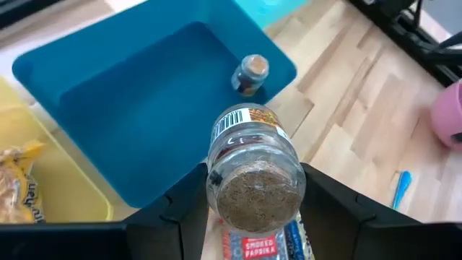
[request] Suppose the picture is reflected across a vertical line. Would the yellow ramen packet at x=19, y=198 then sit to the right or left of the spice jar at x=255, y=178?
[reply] right
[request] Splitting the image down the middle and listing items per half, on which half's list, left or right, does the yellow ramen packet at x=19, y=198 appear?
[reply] left
